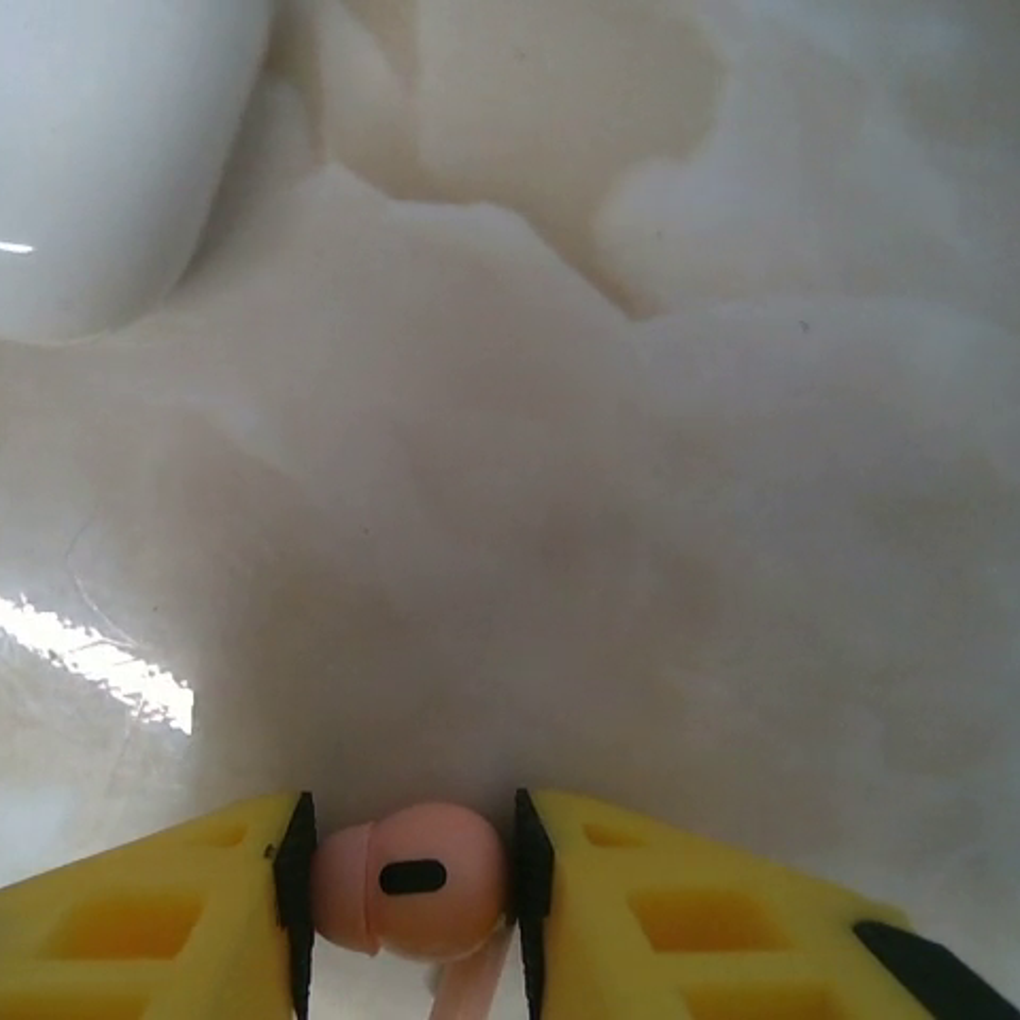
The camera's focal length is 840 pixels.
I'd like to know the width of the salmon-pink earbud @ column 409, row 882.
Answer: About 20mm.
